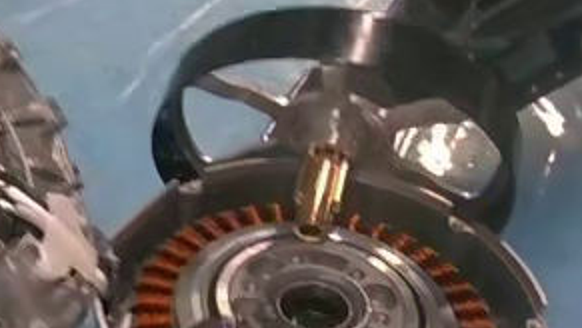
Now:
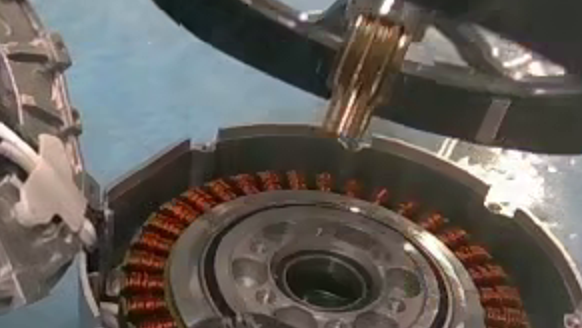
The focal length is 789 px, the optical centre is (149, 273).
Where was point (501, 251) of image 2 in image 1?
[466, 265]
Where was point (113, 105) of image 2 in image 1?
[78, 148]
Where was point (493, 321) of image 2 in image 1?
out of view
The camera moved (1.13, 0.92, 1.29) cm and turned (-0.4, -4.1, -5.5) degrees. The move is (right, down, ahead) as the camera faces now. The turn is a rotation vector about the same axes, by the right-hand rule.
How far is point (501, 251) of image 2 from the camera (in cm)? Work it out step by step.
In image 1: (466, 265)
Lens distortion: small
With the camera's turn undone = (466, 265) rotated by (0.4, 4.1, 5.5) degrees = (533, 293)
Shift in y = 293 − 251 = 42 px
Pixels from centre = 293 − 273 = 20 px
Depth = (focal length × move down − pixels from centre × move ahead) ÷ shift = (789 × 0.92 − 20 × 1.29) ÷ 42 = (725.88 − 25.8) ÷ 42 = 700.08 ÷ 42 = 16.7 cm
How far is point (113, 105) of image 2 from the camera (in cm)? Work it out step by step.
In image 1: (78, 148)
Lens distortion: small
With the camera's turn undone = (78, 148) rotated by (0.4, 4.1, 5.5) degrees = (147, 139)
Shift in x = 147 − 113 = 34 px
Pixels from centre = 147 − 149 = -2 px
Depth = (focal length × move right − pixels from centre × move ahead) ÷ shift = (789 × 1.13 − (-2) × 1.29) ÷ 34 = (891.57 − (-2.58)) ÷ 34 = 894.15 ÷ 34 = 26.3 cm
